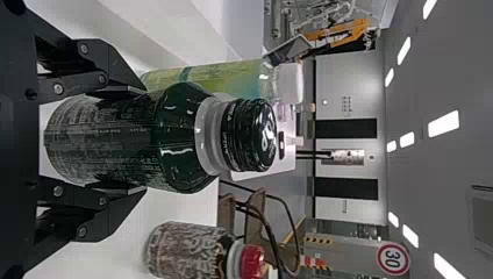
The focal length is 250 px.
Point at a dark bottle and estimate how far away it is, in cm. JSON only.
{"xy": [194, 251], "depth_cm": 27.2}
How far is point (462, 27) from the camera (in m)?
3.638
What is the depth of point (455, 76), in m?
3.805
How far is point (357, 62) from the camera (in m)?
9.257
